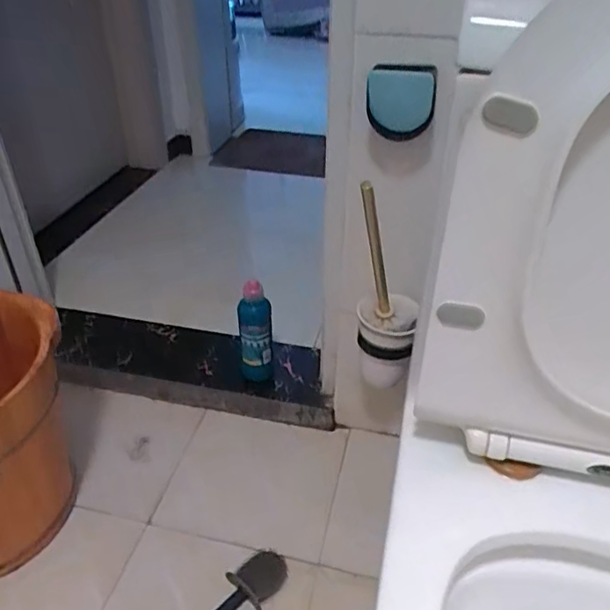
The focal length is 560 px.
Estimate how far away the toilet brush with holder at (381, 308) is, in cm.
84.3
